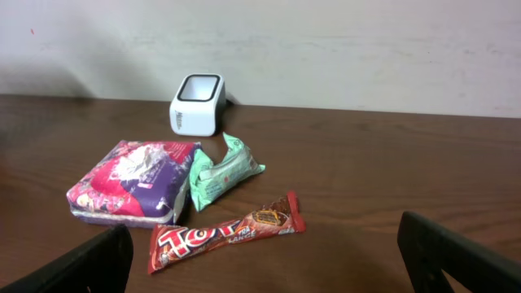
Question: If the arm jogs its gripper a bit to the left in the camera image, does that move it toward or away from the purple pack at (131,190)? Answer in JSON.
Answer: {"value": "toward"}

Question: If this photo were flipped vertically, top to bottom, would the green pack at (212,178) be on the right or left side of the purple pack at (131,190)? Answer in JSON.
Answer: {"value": "right"}

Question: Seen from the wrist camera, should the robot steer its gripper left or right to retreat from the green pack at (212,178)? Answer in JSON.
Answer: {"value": "right"}

